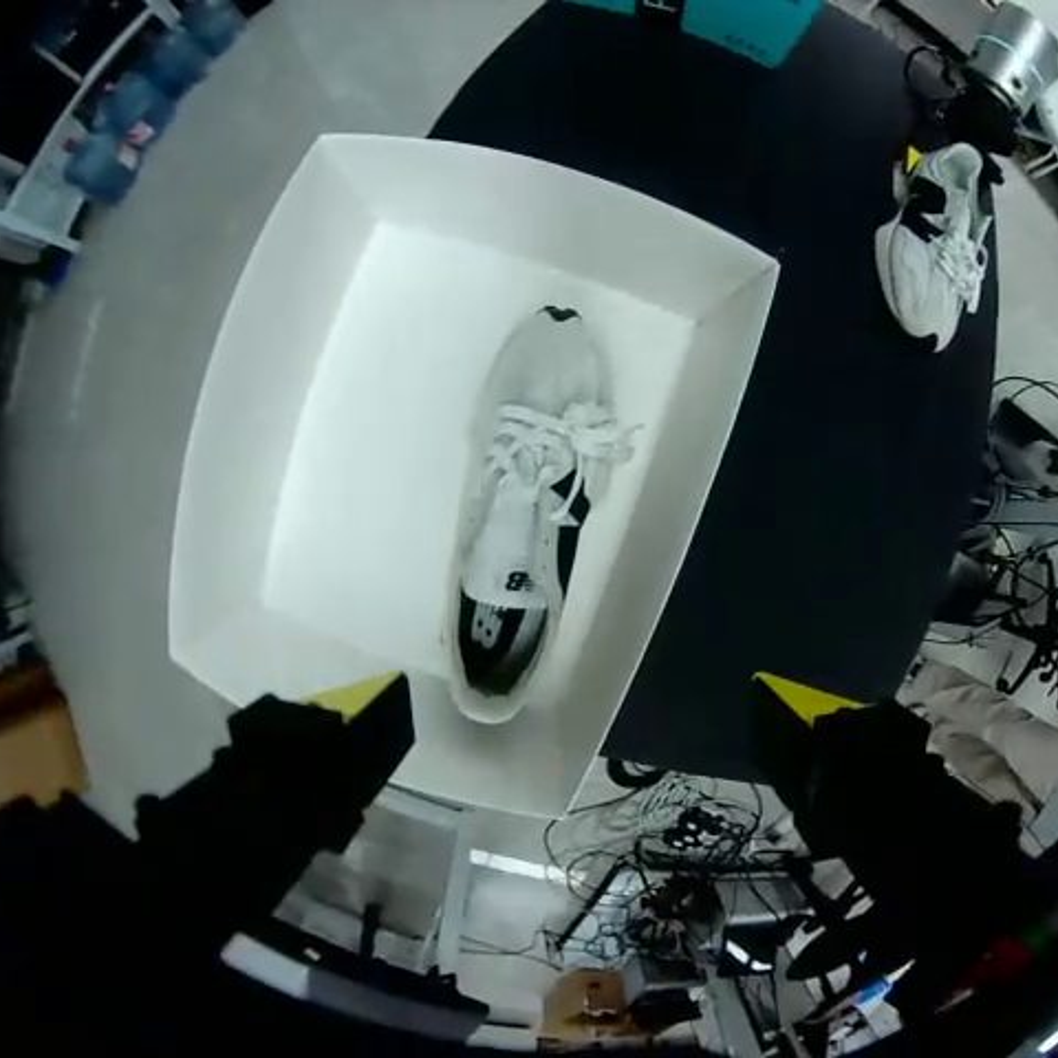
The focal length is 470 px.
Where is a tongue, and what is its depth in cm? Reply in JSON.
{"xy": [499, 574], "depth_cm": 27.8}
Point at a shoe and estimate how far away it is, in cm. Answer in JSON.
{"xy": [547, 439], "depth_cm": 28.7}
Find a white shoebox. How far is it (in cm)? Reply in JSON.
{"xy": [404, 252], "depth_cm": 33.4}
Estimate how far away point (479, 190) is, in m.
0.247
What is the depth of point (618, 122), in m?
0.330
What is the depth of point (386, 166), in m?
0.226
